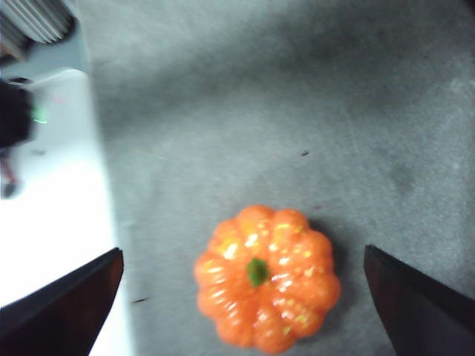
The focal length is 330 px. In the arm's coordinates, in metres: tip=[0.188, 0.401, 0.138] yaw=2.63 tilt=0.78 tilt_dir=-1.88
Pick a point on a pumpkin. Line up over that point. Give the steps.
Pumpkin: pixel (266, 279)
Spot straight below the gripper: (266, 275)
Gap right in the picture ~ -0.001 m
Gap up in the picture ~ -0.003 m
Picture right, in the arm's axes = (cos(yaw), sin(yaw)) = (cos(2.63), sin(2.63)) = (-0.872, 0.490)
Picture up, in the arm's axes = (-sin(yaw), cos(yaw)) = (-0.490, -0.872)
Move = gap right * picture right + gap up * picture up = -0.001 * (-0.872, 0.490) + (-0.003) * (-0.490, -0.872) = (0.002, 0.002) m
Target = tip + move = (0.188, 0.401) + (0.002, 0.002) = (0.190, 0.403) m
Length of the move = sqrt(0.002**2 + 0.002**2) = 0.003 m
Already lined up (within 0.02 m)? 0.003 < 0.02, so yes
